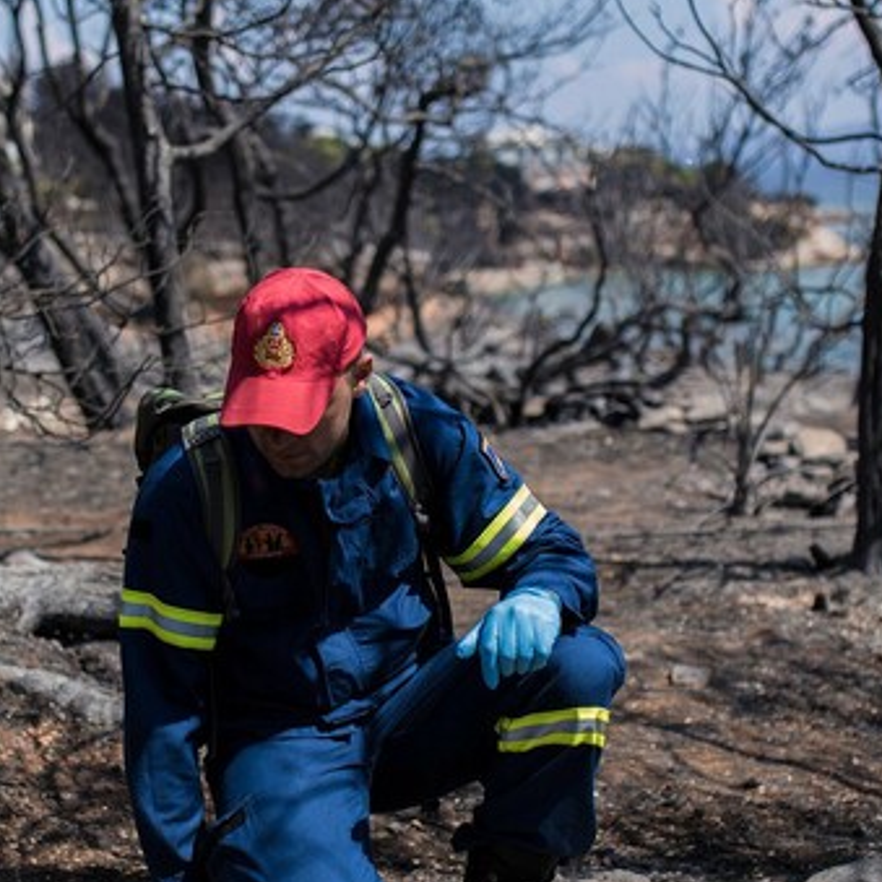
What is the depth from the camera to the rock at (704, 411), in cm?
1207.8
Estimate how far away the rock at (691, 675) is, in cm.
487.9
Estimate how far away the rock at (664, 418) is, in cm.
1174.2
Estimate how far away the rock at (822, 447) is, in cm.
1052.3
